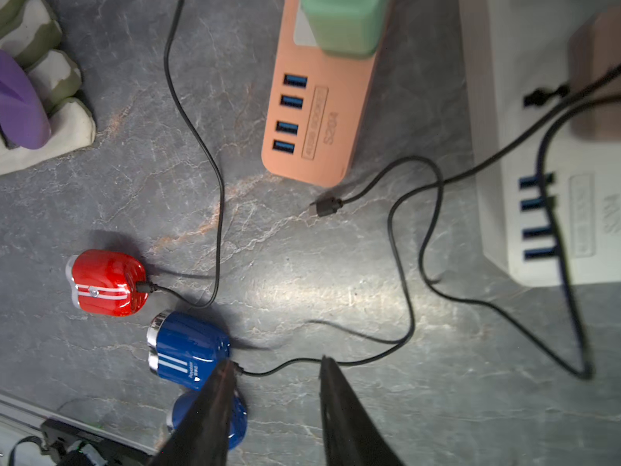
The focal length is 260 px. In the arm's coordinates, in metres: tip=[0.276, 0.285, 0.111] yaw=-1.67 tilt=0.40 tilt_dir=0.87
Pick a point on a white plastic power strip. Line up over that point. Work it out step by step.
White plastic power strip: at (516, 34)
Going straight down, the gripper lands at: (321, 269)
Offset right in the image ~ 0.076 m
Offset up in the image ~ 0.116 m
Image right, in the arm's axes = (cos(yaw), sin(yaw)) = (cos(-1.67), sin(-1.67)) = (-0.099, -0.995)
Image up, in the arm's axes = (-sin(yaw), cos(yaw)) = (0.995, -0.099)
Move = offset right * image right + offset up * image up = 0.076 * (-0.099, -0.995) + 0.116 * (0.995, -0.099) = (0.108, -0.087) m
Goal = tip + move = (0.276, 0.285) + (0.108, -0.087) = (0.384, 0.198) m
Distance to move = sqrt(0.108**2 + (-0.087)**2) = 0.139 m
Already lined up (within 0.02 m)? 0.139 >= 0.02, so no
